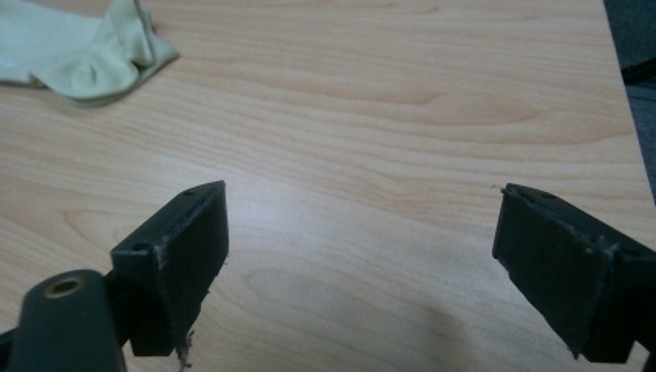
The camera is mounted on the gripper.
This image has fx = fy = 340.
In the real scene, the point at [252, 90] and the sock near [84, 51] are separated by 12.7 centimeters, point to point.
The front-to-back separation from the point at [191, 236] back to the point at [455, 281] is 5.2 centimeters.
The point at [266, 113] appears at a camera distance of 18.9 centimeters.
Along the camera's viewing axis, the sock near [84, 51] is 22.7 centimeters out.
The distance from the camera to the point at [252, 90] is 20.3 centimeters.
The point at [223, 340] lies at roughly 11.8 centimeters from the camera.
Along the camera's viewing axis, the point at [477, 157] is 16.2 centimeters out.
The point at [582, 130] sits 16.8 centimeters from the camera.
